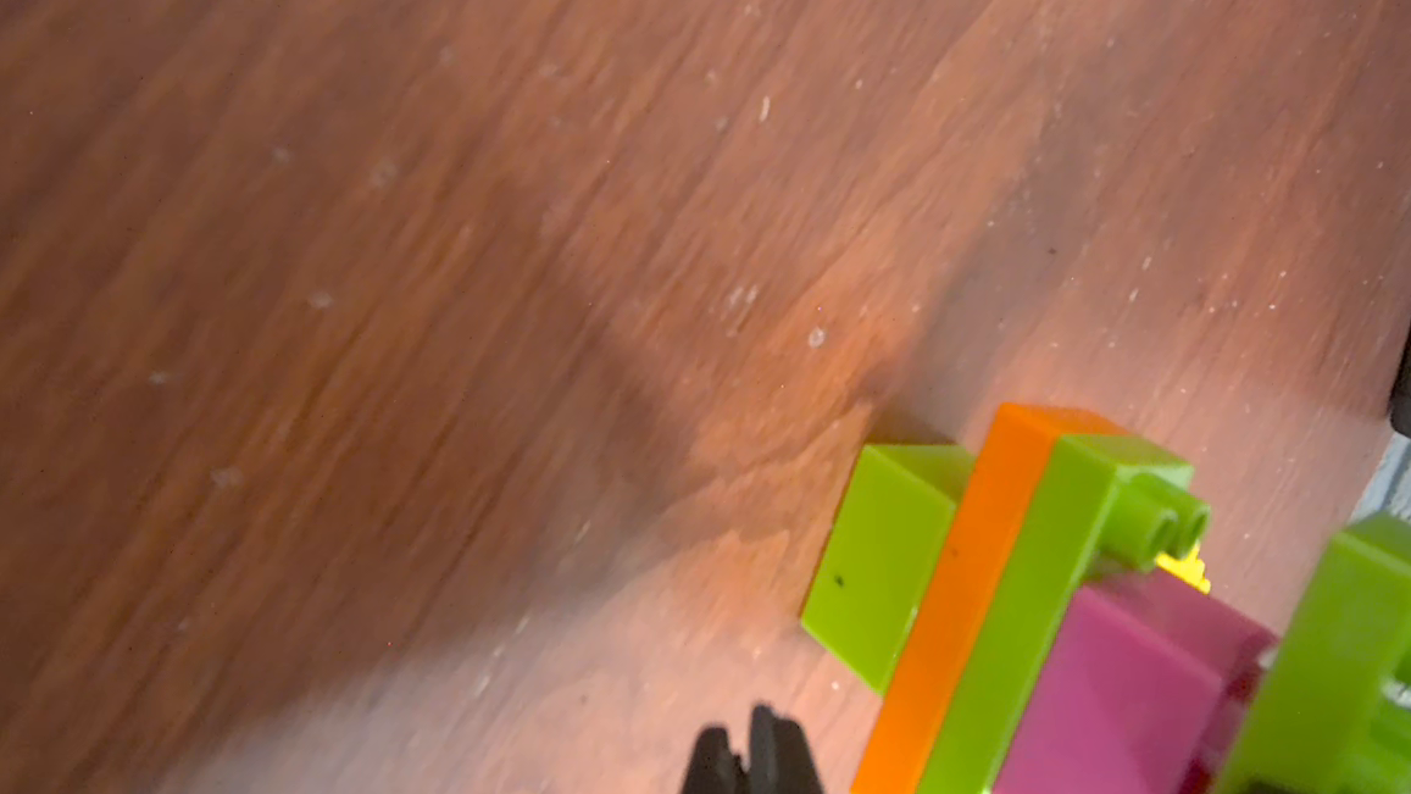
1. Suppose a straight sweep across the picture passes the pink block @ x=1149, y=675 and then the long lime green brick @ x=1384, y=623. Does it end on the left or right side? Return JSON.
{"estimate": "right"}
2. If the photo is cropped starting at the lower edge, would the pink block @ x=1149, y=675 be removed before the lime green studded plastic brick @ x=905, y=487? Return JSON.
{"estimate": "yes"}
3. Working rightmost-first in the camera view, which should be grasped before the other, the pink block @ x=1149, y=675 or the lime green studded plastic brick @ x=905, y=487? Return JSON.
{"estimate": "the pink block"}
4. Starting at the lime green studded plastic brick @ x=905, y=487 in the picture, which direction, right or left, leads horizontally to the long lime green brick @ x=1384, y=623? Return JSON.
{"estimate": "right"}
